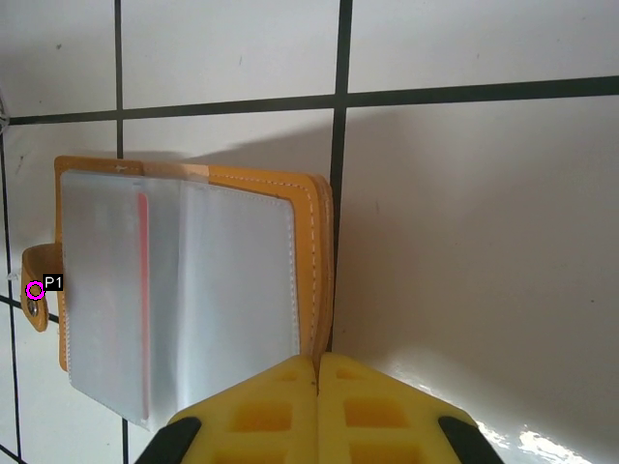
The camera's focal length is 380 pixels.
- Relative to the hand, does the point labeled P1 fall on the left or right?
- left
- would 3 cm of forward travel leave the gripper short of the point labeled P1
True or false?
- true
